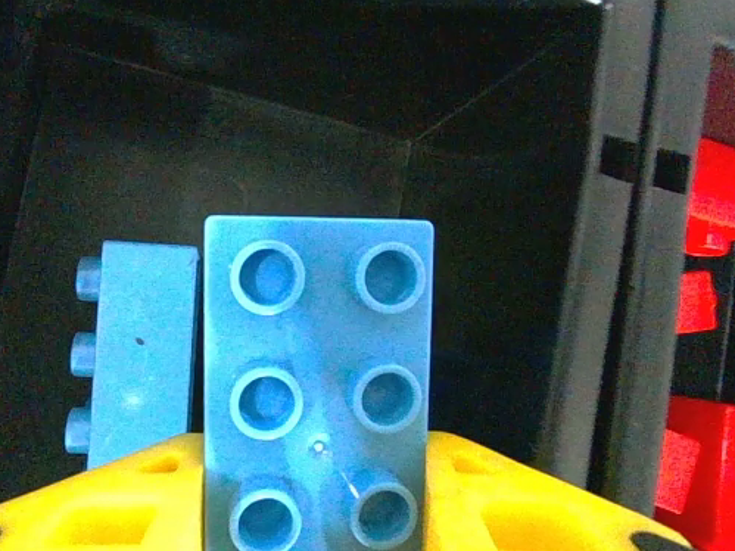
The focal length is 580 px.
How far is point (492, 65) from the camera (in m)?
0.115
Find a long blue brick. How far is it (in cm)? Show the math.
Position in the image: (317, 352)
Edge pixels: (205, 430), (426, 430)
Size in the image = 426 - 205 = 221 px
Physical size ≈ 3.1 cm
Distance = focal length · physical size / size in the image = 580 · 3.1 / 221 = 8.1 cm
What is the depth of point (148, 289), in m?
0.116
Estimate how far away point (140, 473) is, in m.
0.078
